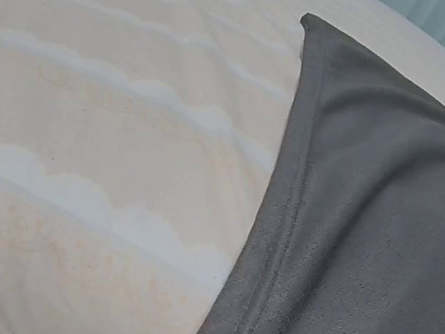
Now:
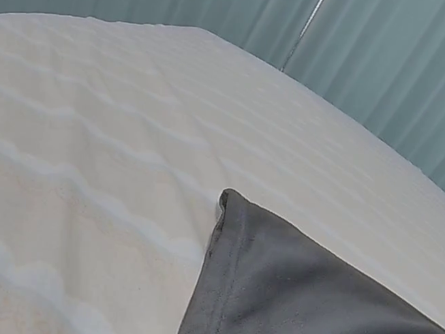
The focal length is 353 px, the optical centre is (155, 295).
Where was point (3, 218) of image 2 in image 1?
[159, 16]
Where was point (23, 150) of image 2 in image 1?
out of view
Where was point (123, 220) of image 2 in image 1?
[236, 28]
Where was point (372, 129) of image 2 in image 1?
[414, 21]
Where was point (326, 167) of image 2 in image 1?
[372, 32]
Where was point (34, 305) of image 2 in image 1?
[201, 53]
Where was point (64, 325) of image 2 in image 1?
[223, 64]
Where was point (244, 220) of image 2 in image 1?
[323, 39]
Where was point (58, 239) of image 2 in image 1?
[200, 29]
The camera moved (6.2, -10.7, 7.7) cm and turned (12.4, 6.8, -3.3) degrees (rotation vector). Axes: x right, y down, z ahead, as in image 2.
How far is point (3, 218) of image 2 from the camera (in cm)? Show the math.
In image 1: (159, 16)
Lens distortion: too large to triangulate
Estimated depth ≈ 16.7 cm
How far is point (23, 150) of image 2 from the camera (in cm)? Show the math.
In image 1: out of view, so can't triangulate
Estimated depth ≈ 21.0 cm
